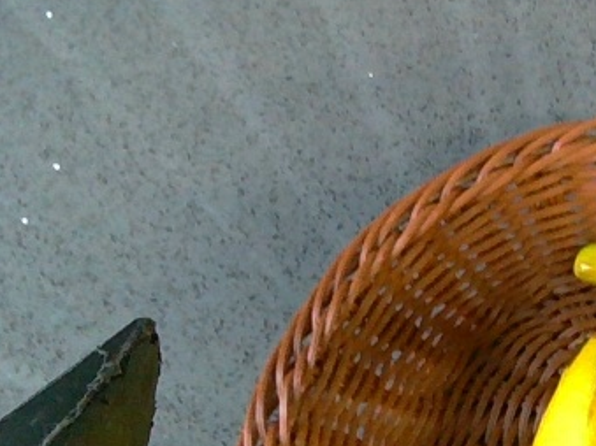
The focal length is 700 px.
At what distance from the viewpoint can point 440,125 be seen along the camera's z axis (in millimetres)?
310

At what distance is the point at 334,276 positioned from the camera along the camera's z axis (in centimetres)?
22.2

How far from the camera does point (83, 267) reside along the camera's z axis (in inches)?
13.75

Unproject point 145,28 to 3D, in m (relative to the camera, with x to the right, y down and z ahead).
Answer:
(-0.087, -0.112, 0.412)

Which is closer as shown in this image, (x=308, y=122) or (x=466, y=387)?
(x=466, y=387)

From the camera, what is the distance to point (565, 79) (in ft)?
0.971

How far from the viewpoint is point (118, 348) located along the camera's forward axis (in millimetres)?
94

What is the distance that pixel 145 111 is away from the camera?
1.251 ft

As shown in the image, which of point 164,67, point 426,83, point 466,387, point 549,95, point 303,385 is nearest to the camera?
point 303,385

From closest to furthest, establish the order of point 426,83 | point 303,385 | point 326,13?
point 303,385, point 426,83, point 326,13

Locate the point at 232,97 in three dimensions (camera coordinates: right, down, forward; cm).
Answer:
(-3.3, -6.5, 36.4)

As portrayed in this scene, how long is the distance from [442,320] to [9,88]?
0.311m

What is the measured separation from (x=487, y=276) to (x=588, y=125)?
61 millimetres

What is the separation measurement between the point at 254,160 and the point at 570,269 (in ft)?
0.533

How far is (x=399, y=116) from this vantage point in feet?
1.050

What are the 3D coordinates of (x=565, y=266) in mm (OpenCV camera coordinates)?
(93, 15, 235)

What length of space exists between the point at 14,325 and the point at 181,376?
9.6cm

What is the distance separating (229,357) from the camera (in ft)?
0.982

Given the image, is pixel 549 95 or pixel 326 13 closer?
pixel 549 95

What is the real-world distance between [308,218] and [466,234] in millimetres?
104

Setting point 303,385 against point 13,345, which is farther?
point 13,345

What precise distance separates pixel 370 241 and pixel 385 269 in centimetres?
1.0

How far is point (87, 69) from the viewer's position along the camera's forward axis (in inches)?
16.27
